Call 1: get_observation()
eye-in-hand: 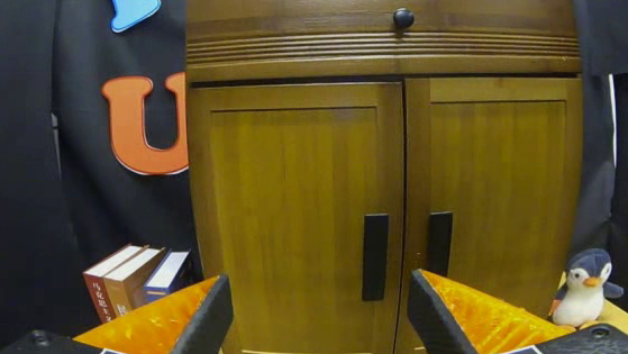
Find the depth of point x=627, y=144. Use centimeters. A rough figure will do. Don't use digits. Eighty-three centimetres.
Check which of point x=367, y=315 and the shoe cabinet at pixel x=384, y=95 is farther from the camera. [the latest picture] Point x=367, y=315.
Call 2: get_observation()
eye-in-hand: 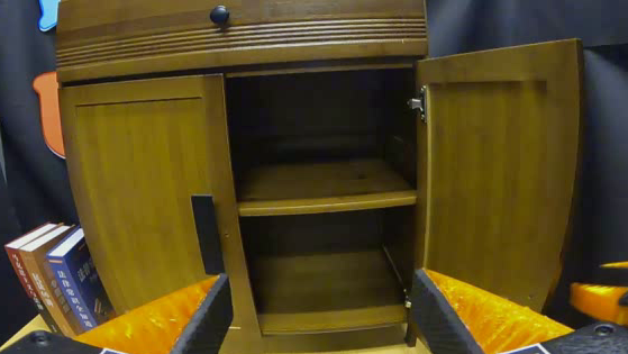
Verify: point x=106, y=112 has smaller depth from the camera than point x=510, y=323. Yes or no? No.
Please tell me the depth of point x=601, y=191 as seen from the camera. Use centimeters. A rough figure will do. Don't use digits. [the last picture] Eighty-one centimetres.
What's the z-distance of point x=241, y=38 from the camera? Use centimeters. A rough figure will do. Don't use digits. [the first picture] Forty centimetres.
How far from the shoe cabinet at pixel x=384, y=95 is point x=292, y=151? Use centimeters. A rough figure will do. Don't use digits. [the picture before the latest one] Thirteen centimetres.
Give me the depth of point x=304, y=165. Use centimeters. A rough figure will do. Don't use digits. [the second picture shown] Seventy-four centimetres.
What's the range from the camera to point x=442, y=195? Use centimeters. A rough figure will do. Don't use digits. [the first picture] Forty-four centimetres.
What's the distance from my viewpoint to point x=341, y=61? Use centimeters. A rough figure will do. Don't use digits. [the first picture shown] Forty centimetres.
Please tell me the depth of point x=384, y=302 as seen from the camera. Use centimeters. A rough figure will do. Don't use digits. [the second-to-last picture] Forty-nine centimetres.
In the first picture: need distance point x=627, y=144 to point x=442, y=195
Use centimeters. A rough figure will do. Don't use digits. Ninety-four centimetres.
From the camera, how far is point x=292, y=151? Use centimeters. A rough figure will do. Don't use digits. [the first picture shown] Forty-three centimetres.
